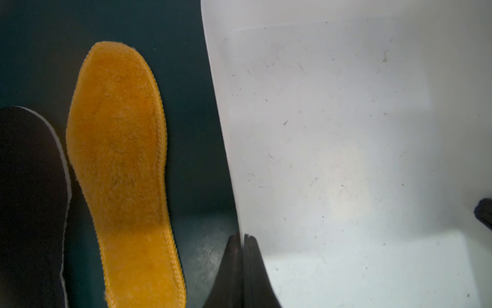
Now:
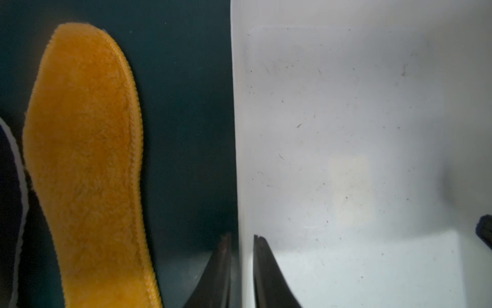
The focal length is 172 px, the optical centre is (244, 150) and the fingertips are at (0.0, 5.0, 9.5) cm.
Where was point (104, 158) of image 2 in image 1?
[135, 155]
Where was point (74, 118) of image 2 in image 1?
[110, 121]
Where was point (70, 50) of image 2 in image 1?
[106, 65]
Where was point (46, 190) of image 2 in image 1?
[88, 180]
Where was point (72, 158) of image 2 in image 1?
[109, 154]
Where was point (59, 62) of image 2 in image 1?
[96, 74]
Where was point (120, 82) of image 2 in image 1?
[148, 92]
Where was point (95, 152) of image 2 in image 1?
[128, 149]
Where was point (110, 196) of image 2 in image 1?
[141, 186]
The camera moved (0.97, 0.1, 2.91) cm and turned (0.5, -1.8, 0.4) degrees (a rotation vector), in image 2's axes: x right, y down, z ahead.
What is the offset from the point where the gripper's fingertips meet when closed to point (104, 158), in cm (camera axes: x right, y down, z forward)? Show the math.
In image 1: (135, 155)
Lens distortion: small
Corrected for the turn = (135, 155) rotated by (-0.5, 1.8, -0.4) degrees = (142, 157)
Parallax in x = 142 - 104 = 38 px
Pixels from centre = 142 - 244 = -102 px
Depth = (focal length * move right - pixels from centre * move ahead) / parallax = (172 * 0.97 - (-102) * 2.91) / 38 = (166.84 - (-296.82)) / 38 = 463.66 / 38 = 12.2 cm
Right of the camera = (x - centre x) * depth / focal length = (104 - 244) * 12.2 / 172 = -9.9 cm
Down from the camera = (y - centre y) * depth / focal length = (158 - 150) * 12.2 / 172 = 0.6 cm
From the fingertips = (right, down, depth) - fingertips = (-9.9, 0.6, 12.2) - (0.0, 5.0, 9.5) = (-9.9, -4.4, 2.7) cm
Between the fingers? no
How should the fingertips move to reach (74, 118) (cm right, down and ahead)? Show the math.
In image 1: (110, 121)
Lens distortion: small
Corrected for the turn = (110, 121) rotated by (-0.5, 1.8, -0.4) degrees = (118, 124)
Parallax in x = 118 - 74 = 44 px
Pixels from centre = 118 - 244 = -126 px
Depth = (focal length * move right - pixels from centre * move ahead) / parallax = (172 * 0.97 - (-126) * 2.91) / 44 = (166.84 - (-366.66)) / 44 = 533.5 / 44 = 12.1 cm
Right of the camera ~ -12.0 cm
Down from the camera ~ -2.1 cm
From the fingertips = (right, down, depth) - fingertips = (-12.0, -2.1, 12.1) - (0.0, 5.0, 9.5) = (-12.0, -7.1, 2.6) cm
Between the fingers? no
